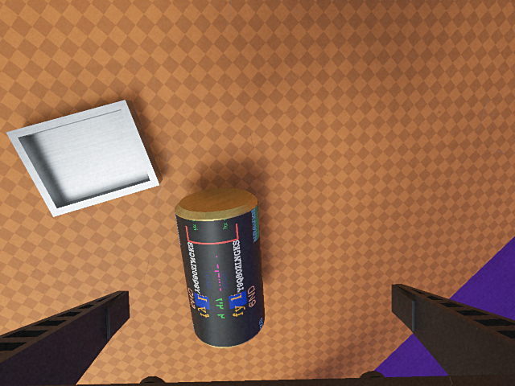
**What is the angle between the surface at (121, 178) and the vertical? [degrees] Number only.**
90

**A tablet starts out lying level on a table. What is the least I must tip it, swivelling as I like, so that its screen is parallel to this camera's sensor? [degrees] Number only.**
20

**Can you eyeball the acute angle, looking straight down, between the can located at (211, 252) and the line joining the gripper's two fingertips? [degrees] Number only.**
88

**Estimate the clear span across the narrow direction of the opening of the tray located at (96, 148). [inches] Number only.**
2.3

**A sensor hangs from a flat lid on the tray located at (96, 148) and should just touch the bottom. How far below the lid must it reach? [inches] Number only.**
0.5

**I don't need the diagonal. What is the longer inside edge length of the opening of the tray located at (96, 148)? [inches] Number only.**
3.0

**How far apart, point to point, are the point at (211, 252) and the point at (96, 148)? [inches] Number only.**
4.9

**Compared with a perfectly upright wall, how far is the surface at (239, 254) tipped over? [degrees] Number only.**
67

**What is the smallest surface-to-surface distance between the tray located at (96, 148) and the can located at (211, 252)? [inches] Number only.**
0.8

